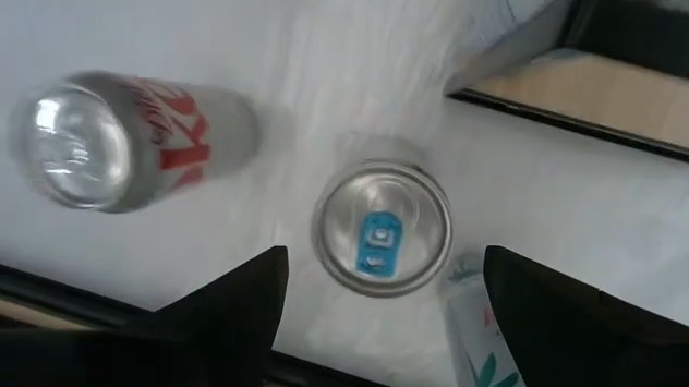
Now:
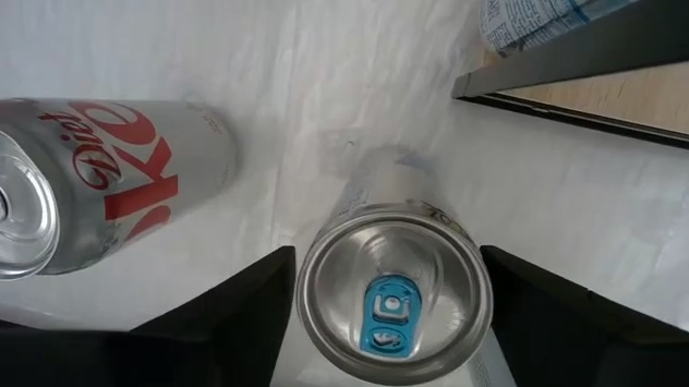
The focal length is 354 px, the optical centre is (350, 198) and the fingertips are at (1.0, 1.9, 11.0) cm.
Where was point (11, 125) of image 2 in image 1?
[101, 90]
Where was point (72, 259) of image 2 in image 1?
[130, 199]
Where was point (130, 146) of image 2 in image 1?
[179, 115]
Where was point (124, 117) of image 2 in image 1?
[175, 93]
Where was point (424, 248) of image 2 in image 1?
[406, 196]
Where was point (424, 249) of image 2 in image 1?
[406, 197]
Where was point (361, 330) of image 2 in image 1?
[357, 254]
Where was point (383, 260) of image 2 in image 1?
[375, 202]
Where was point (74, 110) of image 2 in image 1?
[140, 84]
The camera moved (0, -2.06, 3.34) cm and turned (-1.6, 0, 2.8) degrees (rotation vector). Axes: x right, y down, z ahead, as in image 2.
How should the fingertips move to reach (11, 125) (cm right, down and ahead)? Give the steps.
Same point in image 1: (101, 90)
Lens distortion: small
Without the rotation = (101, 90) rotated by (1.6, 0, -2.8) degrees = (94, 92)
Disparity in x = 94 - 11 = 83 px
Pixels from centre = 94 - 350 = -256 px
Depth = (focal length * move right - pixels from centre * move ahead) / disparity = (354 * 0 - (-256) * 3.34) / 83 = (0 - (-855.04)) / 83 = 855.04 / 83 = 10.3 cm
Right of the camera = (x - centre x) * depth / focal length = (11 - 350) * 10.3 / 354 = -9.9 cm
Down from the camera = (y - centre y) * depth / focal length = (125 - 198) * 10.3 / 354 = -2.1 cm
Offset = (right, down, depth) - fingertips = (-9.9, -2.1, 10.3) - (1.0, 1.9, 11.0) = (-10.9, -4.0, -0.7) cm
If I closed now, would that point be between the fingertips? no
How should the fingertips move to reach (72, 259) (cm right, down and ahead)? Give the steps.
Same point in image 1: (130, 199)
Lens distortion: small
Without the rotation = (130, 199) rotated by (1.6, 0, -2.8) degrees = (130, 200)
Disparity in y = 200 - 259 = -59 px
Pixels from centre = 200 - 198 = 2 px
Depth = (focal length * move down - pixels from centre * move ahead) / disparity = (354 * (-2.06) - 2 * 3.34) / (-59) = (-729.24 - 6.68) / (-59) = -735.92 / (-59) = 12.5 cm
Right of the camera ≈ -10.0 cm
Down from the camera ≈ 2.2 cm
Offset = (right, down, depth) - fingertips = (-10.0, 2.2, 12.5) - (1.0, 1.9, 11.0) = (-11.0, 0.3, 1.5) cm
If I closed now, would that point be between the fingertips? no
